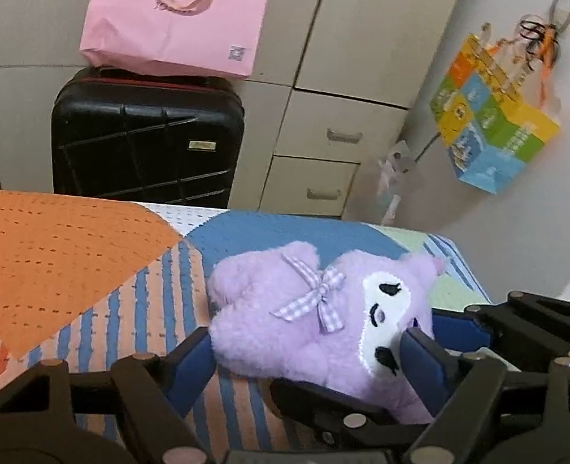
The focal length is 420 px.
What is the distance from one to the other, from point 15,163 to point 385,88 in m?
0.924

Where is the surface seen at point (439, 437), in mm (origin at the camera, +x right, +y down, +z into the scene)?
(26, 35, 62)

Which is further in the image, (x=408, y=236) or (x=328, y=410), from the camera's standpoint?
(x=408, y=236)

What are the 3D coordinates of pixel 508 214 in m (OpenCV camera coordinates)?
(0.429, -0.036, 0.732)

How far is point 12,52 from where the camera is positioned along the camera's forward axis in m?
0.679

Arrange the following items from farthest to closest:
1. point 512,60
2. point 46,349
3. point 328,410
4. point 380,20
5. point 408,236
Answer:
point 380,20
point 512,60
point 408,236
point 46,349
point 328,410

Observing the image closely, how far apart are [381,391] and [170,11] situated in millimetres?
696

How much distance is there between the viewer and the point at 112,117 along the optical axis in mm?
640

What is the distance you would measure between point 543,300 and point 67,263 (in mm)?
239

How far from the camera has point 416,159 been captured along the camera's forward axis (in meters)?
1.057

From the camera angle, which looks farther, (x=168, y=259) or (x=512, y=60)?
(x=512, y=60)

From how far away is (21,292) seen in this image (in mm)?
178

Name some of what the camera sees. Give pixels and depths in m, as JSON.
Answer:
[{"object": "pink tote bag", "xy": [182, 7], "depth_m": 0.638}, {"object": "purple plush toy", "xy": [318, 324], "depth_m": 0.153}]

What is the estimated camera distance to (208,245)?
0.794 ft

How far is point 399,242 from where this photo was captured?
0.305 metres

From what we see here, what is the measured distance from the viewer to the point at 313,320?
0.152 m

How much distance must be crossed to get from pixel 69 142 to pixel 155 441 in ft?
2.304

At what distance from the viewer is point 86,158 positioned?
0.668m
